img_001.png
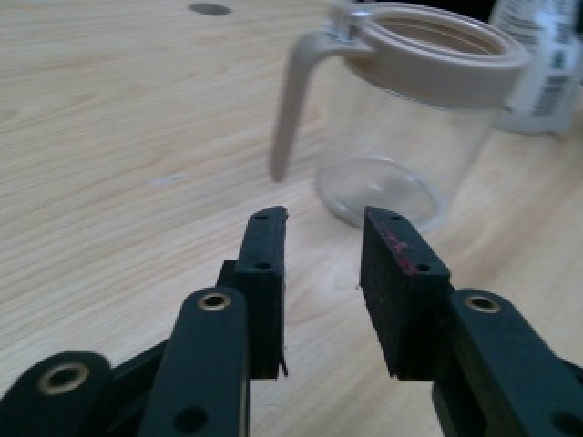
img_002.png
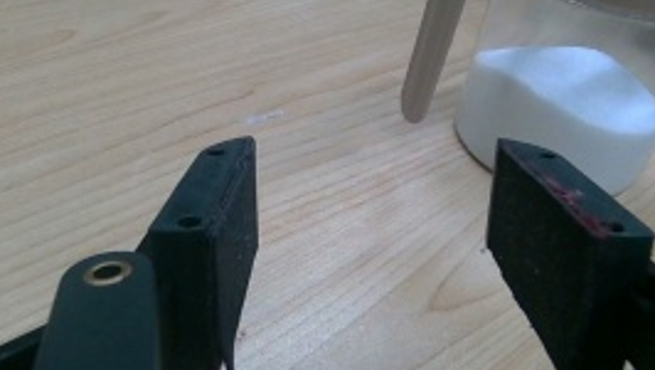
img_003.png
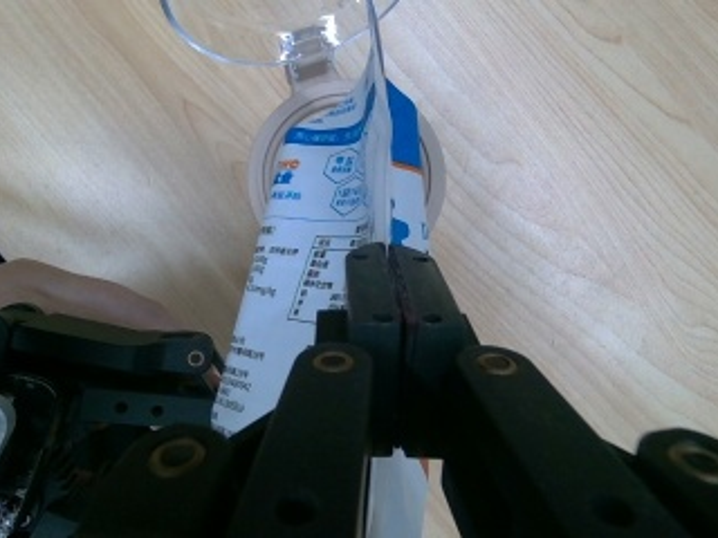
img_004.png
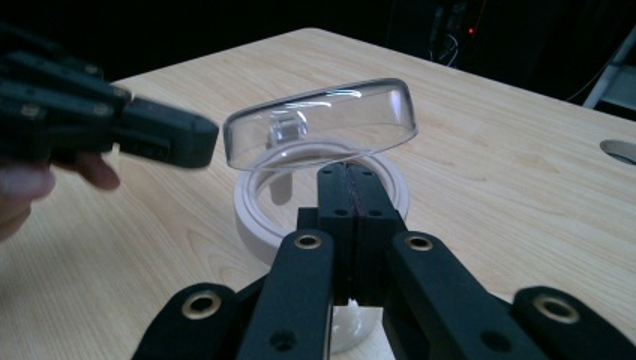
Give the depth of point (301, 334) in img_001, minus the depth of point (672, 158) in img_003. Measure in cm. -14.0
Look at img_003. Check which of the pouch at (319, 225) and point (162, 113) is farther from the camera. point (162, 113)
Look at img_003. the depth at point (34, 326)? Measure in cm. 12.2
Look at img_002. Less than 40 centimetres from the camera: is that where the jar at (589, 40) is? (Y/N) Y
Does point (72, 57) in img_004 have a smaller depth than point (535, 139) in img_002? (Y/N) Y
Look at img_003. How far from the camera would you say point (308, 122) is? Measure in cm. 18.2
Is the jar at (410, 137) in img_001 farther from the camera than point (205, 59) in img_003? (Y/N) N
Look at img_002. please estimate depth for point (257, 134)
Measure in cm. 21.9
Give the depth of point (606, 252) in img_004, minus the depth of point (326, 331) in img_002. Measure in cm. 8.3
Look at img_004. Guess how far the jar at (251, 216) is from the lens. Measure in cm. 13.3
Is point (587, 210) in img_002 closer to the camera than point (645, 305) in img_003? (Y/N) Y
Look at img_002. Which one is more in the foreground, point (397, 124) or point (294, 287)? point (294, 287)
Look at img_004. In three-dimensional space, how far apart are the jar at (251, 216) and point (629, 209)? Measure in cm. 32.1
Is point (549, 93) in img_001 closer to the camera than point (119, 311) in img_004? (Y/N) N
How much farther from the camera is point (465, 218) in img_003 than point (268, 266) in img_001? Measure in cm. 21.2
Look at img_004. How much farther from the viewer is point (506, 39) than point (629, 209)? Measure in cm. 111.7
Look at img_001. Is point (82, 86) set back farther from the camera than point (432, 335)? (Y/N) Y
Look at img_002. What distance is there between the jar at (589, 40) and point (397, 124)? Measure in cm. 8.7
